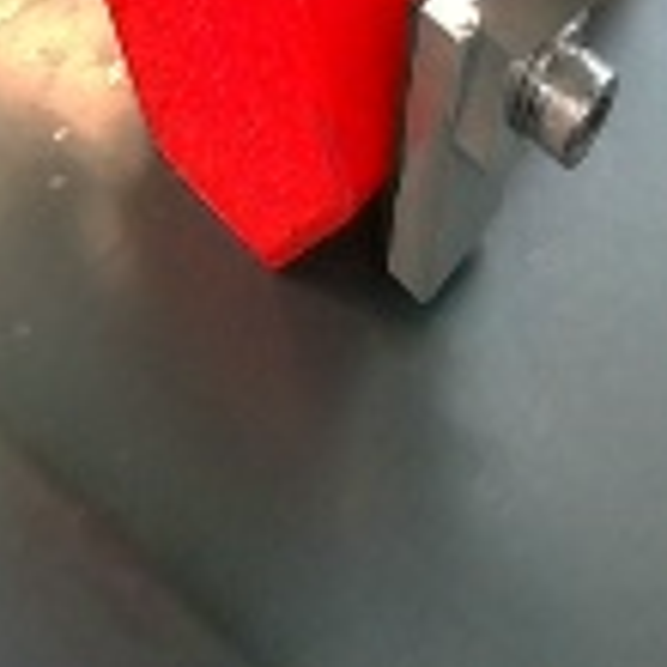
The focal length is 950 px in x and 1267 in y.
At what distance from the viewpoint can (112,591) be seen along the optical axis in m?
0.10

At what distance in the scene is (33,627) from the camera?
0.09 meters

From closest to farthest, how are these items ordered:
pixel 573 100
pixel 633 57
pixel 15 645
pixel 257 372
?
pixel 15 645, pixel 573 100, pixel 257 372, pixel 633 57

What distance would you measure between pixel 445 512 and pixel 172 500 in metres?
0.04

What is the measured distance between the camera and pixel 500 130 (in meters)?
0.12

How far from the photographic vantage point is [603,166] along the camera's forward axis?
6.10 inches

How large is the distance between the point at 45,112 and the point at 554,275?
0.08 m

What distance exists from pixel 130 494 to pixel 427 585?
0.129 feet

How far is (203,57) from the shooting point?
0.12m

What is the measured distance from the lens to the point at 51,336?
0.435 feet

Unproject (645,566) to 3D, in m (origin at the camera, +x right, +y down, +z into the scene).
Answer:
(0.040, 0.023, 0.127)

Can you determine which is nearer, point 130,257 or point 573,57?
point 573,57

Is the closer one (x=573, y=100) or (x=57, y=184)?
(x=573, y=100)

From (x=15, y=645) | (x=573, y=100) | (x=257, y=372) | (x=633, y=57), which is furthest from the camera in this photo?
(x=633, y=57)

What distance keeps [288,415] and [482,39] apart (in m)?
0.05

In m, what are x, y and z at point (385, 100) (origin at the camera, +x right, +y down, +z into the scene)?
(0.006, -0.022, 0.121)

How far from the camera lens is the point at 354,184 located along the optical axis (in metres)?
0.12

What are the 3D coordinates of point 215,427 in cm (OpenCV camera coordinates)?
(-1.6, 1.0, 12.9)

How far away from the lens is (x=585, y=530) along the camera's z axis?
12.8 centimetres

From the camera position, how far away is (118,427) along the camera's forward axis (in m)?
0.13

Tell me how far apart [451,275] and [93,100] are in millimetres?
61

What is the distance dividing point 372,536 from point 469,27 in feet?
0.17

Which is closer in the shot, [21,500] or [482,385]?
[21,500]
